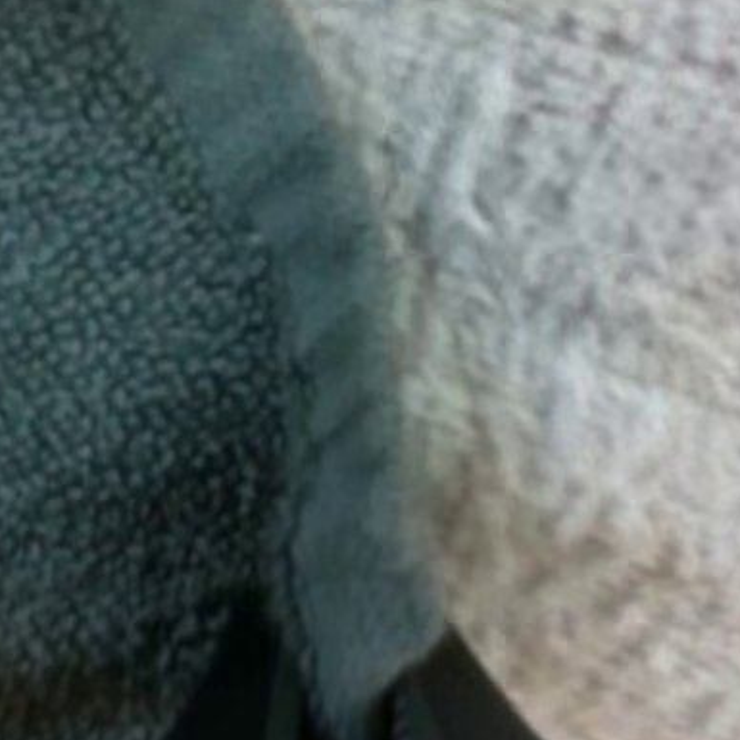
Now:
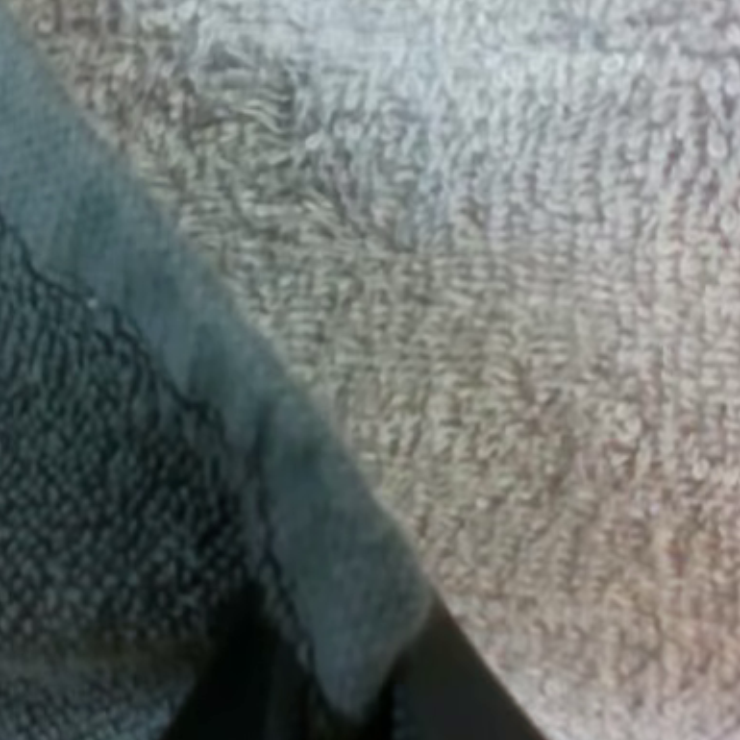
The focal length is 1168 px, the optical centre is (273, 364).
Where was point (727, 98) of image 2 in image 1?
out of view
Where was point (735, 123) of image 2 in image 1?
out of view
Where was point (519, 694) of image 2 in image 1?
out of view
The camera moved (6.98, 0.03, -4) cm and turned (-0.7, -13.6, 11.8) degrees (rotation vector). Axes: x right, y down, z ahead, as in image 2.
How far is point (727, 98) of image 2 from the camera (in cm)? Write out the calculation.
In image 1: out of view, so can't triangulate
Depth by eye ≈ 12.3 cm
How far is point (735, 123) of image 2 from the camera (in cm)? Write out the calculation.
In image 1: out of view, so can't triangulate
Depth by eye ≈ 12.3 cm
